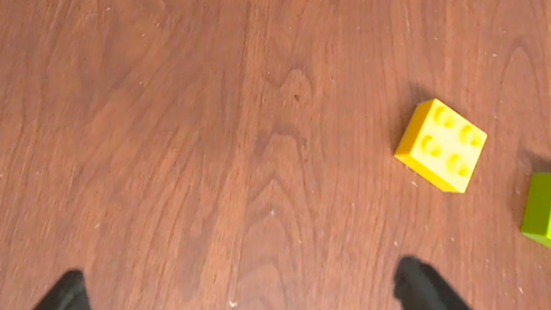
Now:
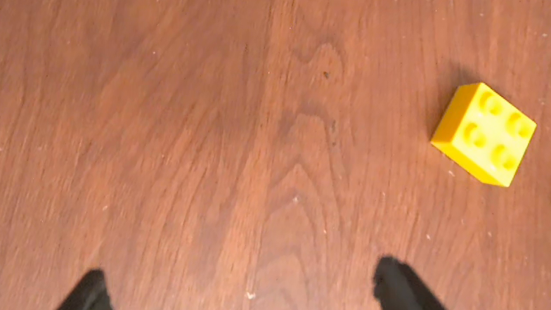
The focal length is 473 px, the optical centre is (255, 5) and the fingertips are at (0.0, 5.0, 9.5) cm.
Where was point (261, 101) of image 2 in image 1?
[239, 123]
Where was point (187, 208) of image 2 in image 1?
[172, 223]
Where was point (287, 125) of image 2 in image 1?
[262, 144]
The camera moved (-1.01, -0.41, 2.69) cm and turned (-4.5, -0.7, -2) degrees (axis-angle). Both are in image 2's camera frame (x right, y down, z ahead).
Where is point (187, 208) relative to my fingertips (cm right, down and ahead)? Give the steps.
In image 1: (172, 223)
Lens distortion: small
With the camera's turn undone = (172, 223) rotated by (4.5, 0.7, 2) degrees = (174, 176)
Disparity in y = 176 − 208 = -32 px
Pixels from centre = 176 − 5 = 171 px
Depth = (focal length × move down − pixels from centre × move ahead) / disparity = (473 × (-0.41) − 171 × 2.69) / (-32) = (-193.93 − 459.99) / (-32) = -653.92 / (-32) = 20.4 cm
Right of the camera ≈ -2.9 cm
Down from the camera ≈ 8.2 cm
From the fingertips = (right, down, depth) − fingertips = (-2.9, 8.2, 20.4) − (0.0, 5.0, 9.5) = (-2.9, 3.2, 10.9) cm
If I closed now, would that point be between the fingertips? no
